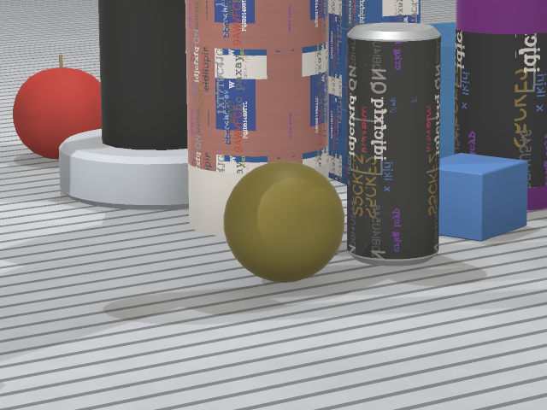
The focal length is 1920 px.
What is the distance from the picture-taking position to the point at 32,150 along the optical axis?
142.4 centimetres

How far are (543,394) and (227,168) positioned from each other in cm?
35.6

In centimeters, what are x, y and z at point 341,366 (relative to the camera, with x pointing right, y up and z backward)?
(3.2, -7.6, -90.2)

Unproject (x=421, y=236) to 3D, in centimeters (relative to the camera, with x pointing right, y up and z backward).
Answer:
(8.4, -1.8, -109.3)

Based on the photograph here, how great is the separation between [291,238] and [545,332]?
15.0cm

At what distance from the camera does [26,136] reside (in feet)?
4.622

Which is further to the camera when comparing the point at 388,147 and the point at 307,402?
the point at 388,147

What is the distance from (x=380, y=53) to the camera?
3.504 feet

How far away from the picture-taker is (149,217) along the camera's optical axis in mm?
1230

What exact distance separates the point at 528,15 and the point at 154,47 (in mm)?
243

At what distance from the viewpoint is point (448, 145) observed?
4.363 feet

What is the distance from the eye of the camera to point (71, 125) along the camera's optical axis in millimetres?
1397

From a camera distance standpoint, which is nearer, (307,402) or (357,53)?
(307,402)

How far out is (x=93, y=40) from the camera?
7.060 ft

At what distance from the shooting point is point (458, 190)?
1158 mm

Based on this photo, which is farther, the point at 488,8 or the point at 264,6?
the point at 488,8

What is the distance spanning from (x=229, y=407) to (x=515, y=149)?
1.459 feet
